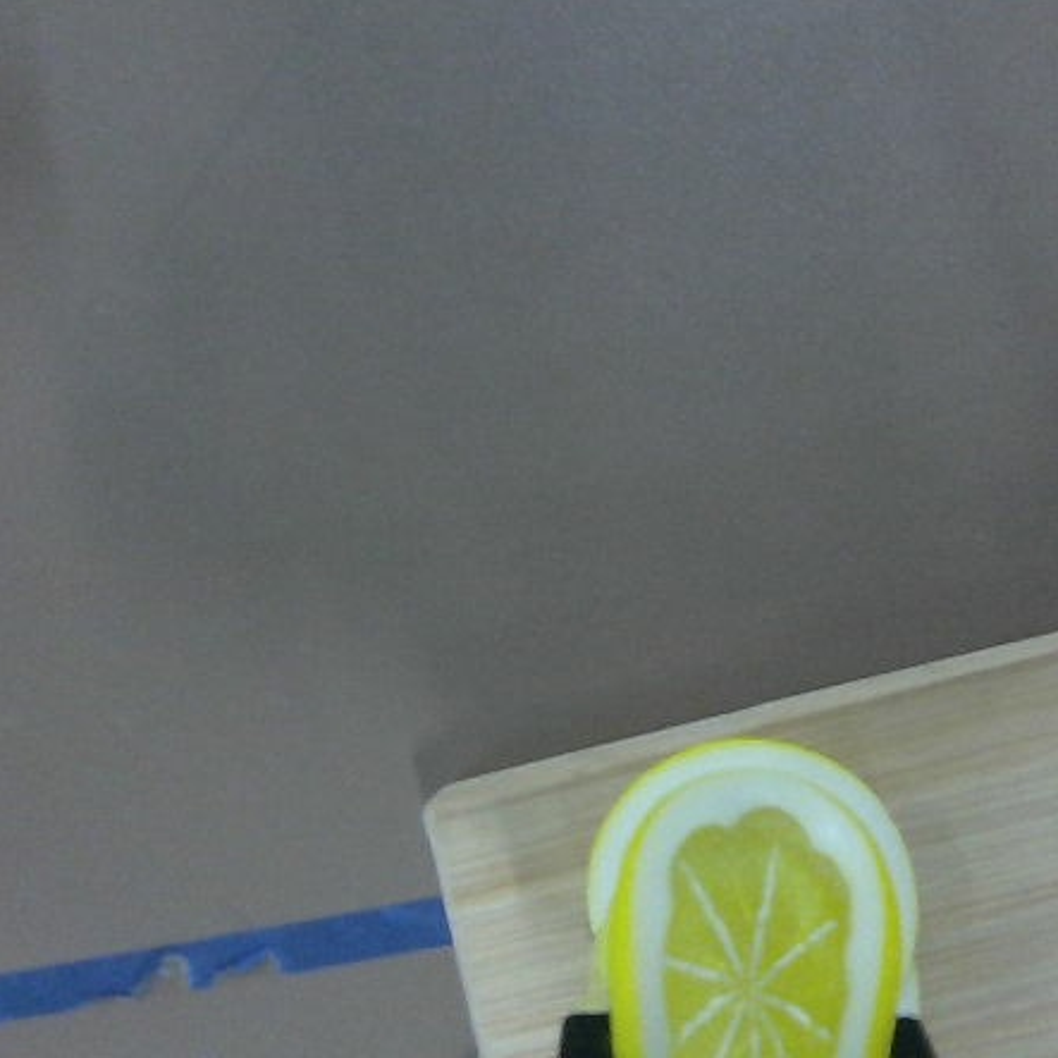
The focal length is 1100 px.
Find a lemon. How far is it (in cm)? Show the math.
Location: (755, 915)
Edges: (586, 897), (915, 897)
Span in pixels = 915 - 586 = 329 px
Physical span ≈ 5.1 cm
Depth = focal length * physical span / span in pixels = 1100 * 5.1 / 329 = 17.1 cm
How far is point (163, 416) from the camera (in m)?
0.238
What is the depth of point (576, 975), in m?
0.206
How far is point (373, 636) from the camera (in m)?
0.232
